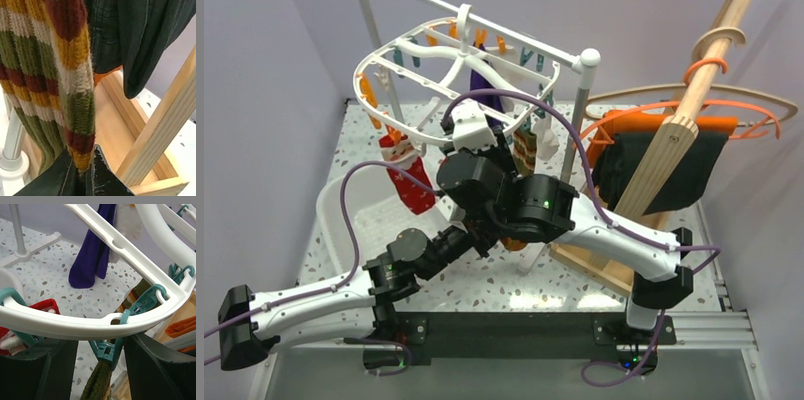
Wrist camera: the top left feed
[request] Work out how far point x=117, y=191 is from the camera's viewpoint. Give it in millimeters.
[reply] Close to 87 mm.
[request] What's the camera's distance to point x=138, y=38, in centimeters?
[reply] I'd estimate 35.2 cm.
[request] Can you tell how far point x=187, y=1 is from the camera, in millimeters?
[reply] 385 mm, roughly.
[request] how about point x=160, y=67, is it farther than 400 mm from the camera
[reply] Yes
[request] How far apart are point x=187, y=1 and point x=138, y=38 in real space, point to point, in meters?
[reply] approx 0.092 m
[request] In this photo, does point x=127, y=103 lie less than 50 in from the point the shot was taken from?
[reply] Yes
